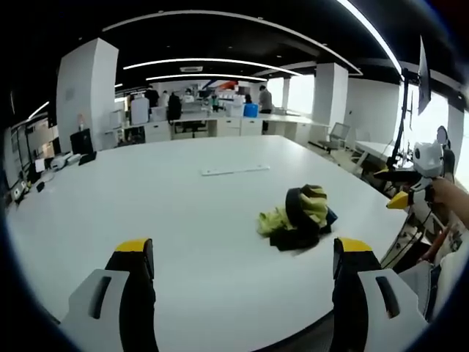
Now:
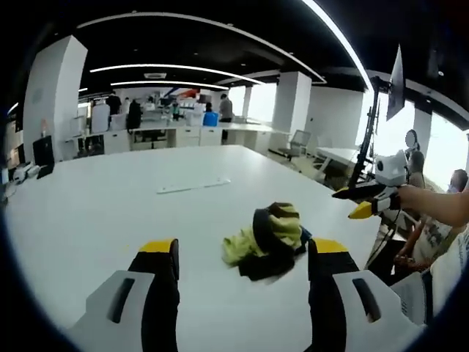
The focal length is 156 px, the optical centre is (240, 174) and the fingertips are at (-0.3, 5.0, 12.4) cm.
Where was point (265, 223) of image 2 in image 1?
[296, 202]
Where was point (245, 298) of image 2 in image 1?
[273, 266]
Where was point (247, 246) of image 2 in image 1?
[279, 220]
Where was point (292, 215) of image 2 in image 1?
[320, 195]
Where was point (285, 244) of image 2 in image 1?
[312, 221]
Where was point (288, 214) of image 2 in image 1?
[317, 194]
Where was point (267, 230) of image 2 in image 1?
[297, 208]
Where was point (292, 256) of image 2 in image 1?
[317, 234]
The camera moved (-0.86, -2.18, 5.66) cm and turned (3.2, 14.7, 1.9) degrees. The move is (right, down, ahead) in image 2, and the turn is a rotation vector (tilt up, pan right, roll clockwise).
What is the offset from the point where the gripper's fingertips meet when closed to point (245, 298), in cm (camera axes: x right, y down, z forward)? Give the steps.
Match in image 1: (273, 266)
Lens distortion: too large to triangulate
Depth ≈ 21.0 cm
Right of the camera ≈ 0.9 cm
Down from the camera ≈ 22.0 cm
Offset = (right, down, depth) - fingertips = (0.9, 22.0, 21.0) - (-0.3, 5.0, 12.4) = (1.2, 17.0, 8.6) cm
Would the fingertips close on that exact spot? no
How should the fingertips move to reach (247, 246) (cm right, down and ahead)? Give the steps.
Match in image 1: (279, 220)
Lens distortion: too large to triangulate
Depth ≈ 31.3 cm
Right of the camera ≈ 1.4 cm
Down from the camera ≈ 15.5 cm
Offset = (right, down, depth) - fingertips = (1.4, 15.5, 31.3) - (-0.3, 5.0, 12.4) = (1.7, 10.5, 18.9) cm
Would the fingertips close on that exact spot? no
